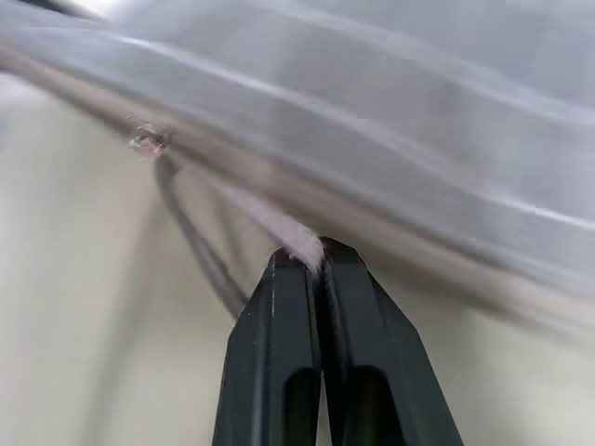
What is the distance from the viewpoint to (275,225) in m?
0.082

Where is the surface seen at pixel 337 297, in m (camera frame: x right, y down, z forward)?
(0.008, 0.014, 0.067)

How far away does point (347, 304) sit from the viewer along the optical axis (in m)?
0.066

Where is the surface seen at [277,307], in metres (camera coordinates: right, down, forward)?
(-0.003, 0.015, 0.065)

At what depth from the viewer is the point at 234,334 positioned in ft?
0.220

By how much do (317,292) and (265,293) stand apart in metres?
0.011

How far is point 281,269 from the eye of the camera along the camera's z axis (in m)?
0.074

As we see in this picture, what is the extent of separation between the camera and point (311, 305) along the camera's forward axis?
66 mm

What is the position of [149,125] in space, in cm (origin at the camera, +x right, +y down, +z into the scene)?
(-3.7, -2.4, 9.4)

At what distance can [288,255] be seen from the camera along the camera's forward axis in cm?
8.1

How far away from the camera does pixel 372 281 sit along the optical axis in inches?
2.95

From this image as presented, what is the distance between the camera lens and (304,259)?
0.080 m

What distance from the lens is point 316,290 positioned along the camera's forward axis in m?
0.075

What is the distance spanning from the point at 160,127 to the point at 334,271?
5.7cm
